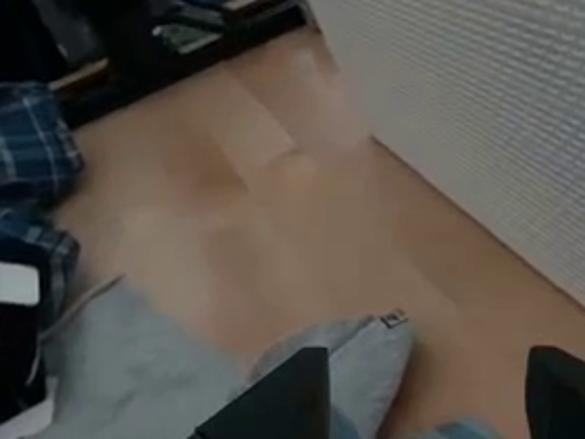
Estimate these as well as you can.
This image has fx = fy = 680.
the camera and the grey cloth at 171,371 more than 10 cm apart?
Yep.

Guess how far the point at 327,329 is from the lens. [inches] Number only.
10.5

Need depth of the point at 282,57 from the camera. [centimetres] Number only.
60.2

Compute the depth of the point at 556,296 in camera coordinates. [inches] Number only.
10.3

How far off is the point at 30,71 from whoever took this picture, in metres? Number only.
0.999

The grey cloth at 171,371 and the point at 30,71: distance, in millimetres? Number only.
809

